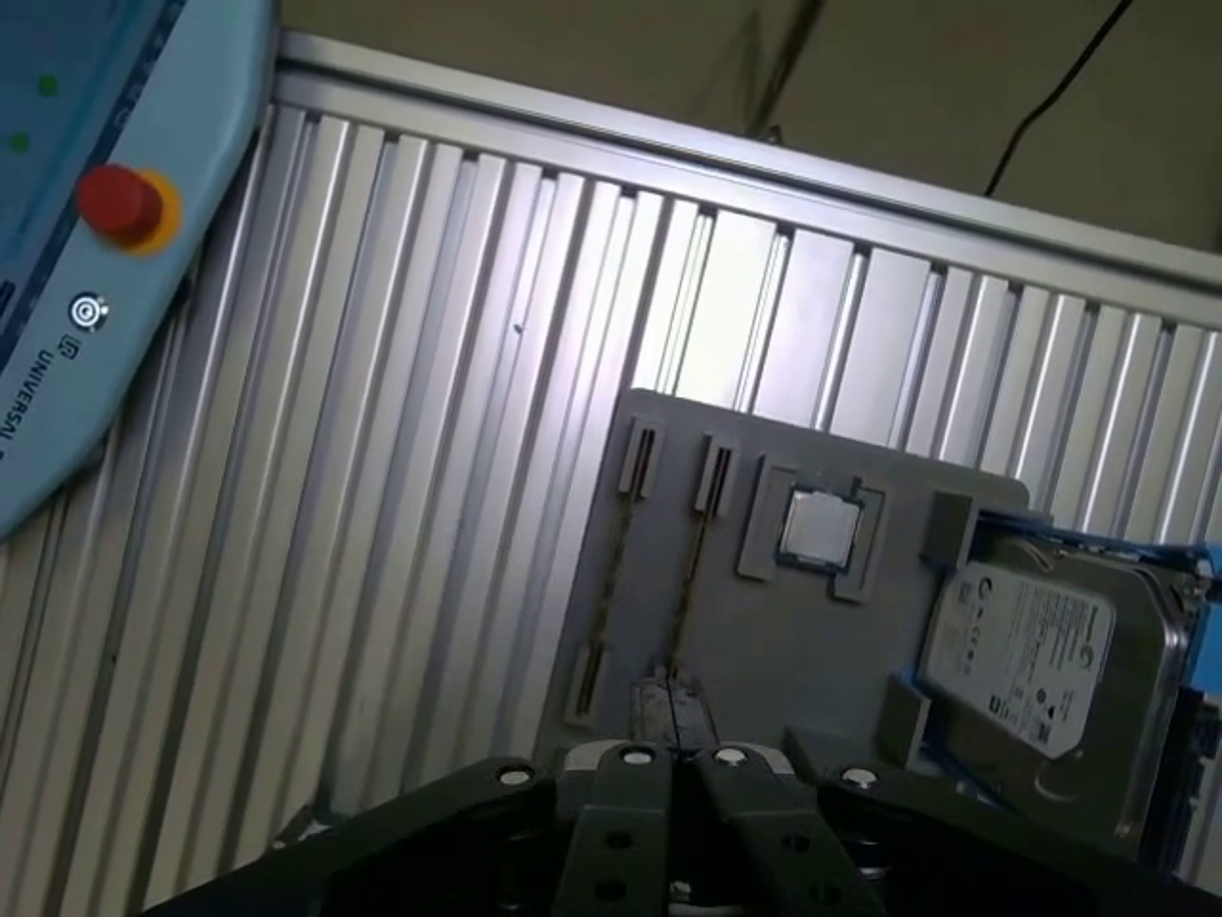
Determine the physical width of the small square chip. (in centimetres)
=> 3.4cm
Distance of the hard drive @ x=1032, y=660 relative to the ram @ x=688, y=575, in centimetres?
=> 14.7cm
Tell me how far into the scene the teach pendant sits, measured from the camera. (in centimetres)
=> 32.8cm
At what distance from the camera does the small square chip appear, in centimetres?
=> 35.5cm
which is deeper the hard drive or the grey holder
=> the grey holder
